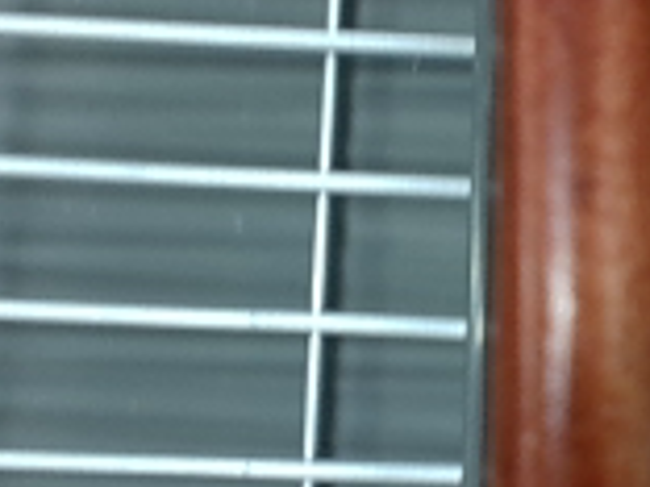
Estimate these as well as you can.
Length of the straight line joining point (406, 52) and point (297, 56)? (in inches) 1.1
Which one is less deep in the scene, point (277, 35) or point (481, 206)? point (481, 206)
Between point (481, 206) and point (218, 197), how far is it? (in inches) 5.2
What is the distance between point (277, 35) and point (110, 235), measured point to point? (in inches) 2.3
Let me know the depth of point (110, 235). (in inches) 11.3
What's the range from the camera to point (297, 56)? (in inches) 11.3
Estimate the camera's range to point (218, 197). (in inches) 11.3
